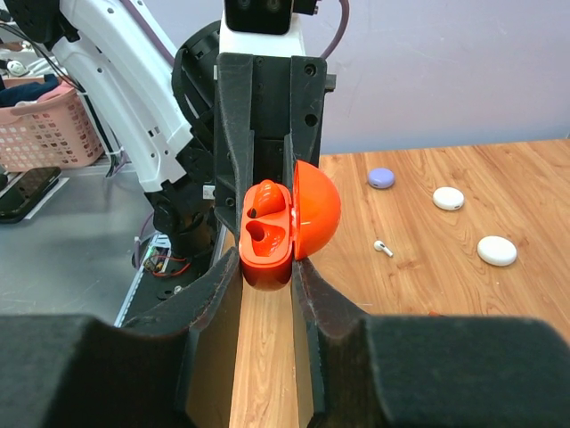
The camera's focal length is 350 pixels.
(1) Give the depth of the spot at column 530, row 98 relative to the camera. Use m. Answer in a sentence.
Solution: Looking through the camera, the spot at column 530, row 98 is about 0.696 meters away.
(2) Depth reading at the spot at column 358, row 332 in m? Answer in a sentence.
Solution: Seen from the camera, the spot at column 358, row 332 lies at a depth of 0.039 meters.
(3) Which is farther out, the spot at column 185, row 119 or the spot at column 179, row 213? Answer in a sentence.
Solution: Of the two, the spot at column 185, row 119 and the spot at column 179, row 213, the farther is the spot at column 179, row 213.
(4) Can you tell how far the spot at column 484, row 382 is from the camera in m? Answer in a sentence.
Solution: The depth of the spot at column 484, row 382 is 0.031 meters.
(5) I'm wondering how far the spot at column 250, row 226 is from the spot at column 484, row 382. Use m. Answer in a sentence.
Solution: The Euclidean distance from the spot at column 484, row 382 to the spot at column 250, row 226 measures 0.113 meters.
